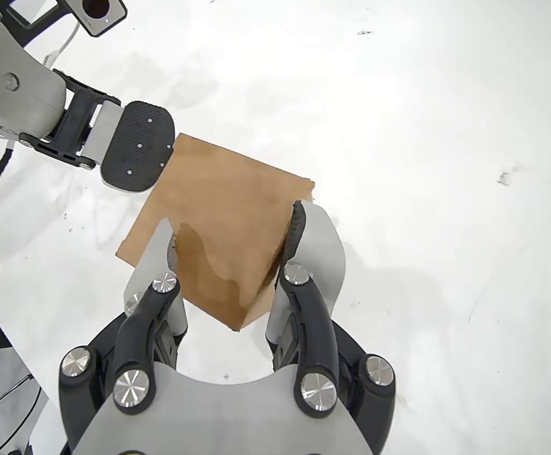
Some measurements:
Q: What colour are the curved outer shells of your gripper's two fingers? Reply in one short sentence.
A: The shells of my gripper's fingers are light grey.
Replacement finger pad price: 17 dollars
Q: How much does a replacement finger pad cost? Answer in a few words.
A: 17 dollars
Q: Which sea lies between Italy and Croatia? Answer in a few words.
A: The Adriatic Sea
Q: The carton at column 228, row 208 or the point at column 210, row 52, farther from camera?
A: point at column 210, row 52
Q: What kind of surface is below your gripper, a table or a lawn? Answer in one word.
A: Table
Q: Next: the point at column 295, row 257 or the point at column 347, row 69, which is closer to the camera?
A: point at column 295, row 257
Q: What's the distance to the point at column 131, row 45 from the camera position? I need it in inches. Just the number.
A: 11.1
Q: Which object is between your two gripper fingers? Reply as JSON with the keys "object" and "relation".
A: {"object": "cardboard box", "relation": "between the gripper fingers"}
